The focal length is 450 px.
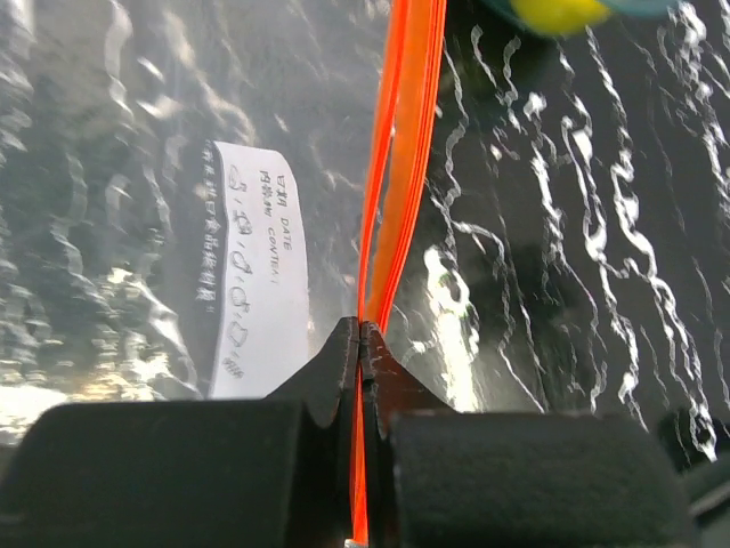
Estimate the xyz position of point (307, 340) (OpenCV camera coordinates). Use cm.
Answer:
(-3.2, 3.4, 23.9)

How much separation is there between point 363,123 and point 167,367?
0.173 metres

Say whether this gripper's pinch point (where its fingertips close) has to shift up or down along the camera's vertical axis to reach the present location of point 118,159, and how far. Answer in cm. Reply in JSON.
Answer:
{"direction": "up", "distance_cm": 7.8}

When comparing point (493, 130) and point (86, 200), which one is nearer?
point (86, 200)

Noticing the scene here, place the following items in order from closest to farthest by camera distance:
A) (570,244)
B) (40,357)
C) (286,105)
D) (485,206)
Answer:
(40,357)
(286,105)
(485,206)
(570,244)

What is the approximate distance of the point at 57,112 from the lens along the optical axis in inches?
8.29

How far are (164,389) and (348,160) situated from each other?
15.7cm

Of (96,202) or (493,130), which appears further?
(493,130)

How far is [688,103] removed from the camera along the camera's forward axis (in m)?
0.373

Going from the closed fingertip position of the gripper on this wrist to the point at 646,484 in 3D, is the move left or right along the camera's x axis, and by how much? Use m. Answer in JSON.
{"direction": "right", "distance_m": 0.022}

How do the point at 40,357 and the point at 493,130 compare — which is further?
the point at 493,130

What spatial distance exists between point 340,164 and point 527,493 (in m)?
0.242

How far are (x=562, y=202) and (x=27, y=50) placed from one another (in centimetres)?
32.1

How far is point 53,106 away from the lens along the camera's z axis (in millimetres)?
210

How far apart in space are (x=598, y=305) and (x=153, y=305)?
285 mm

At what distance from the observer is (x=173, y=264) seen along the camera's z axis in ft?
0.724

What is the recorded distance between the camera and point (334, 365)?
10.4cm

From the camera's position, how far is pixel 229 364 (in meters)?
0.225

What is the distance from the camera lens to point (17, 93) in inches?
8.11

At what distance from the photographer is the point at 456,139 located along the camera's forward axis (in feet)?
0.943

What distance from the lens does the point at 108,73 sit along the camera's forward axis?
0.220 metres

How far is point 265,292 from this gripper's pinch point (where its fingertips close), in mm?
100

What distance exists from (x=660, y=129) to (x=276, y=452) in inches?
16.83

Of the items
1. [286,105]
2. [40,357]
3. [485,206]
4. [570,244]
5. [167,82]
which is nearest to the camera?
[40,357]

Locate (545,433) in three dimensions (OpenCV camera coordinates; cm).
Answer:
(1.4, 1.2, 3.4)

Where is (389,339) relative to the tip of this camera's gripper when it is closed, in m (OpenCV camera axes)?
(0.015, 0.016, 0.106)

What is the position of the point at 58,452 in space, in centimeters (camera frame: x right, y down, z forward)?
(-2.3, 1.3, 3.2)
